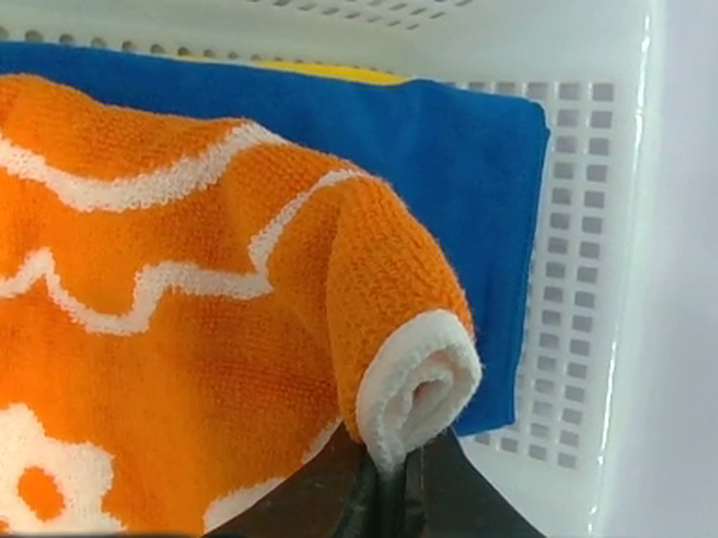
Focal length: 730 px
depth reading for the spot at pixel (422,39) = 0.301 m
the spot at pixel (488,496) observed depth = 0.087 m
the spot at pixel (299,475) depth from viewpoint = 0.097 m
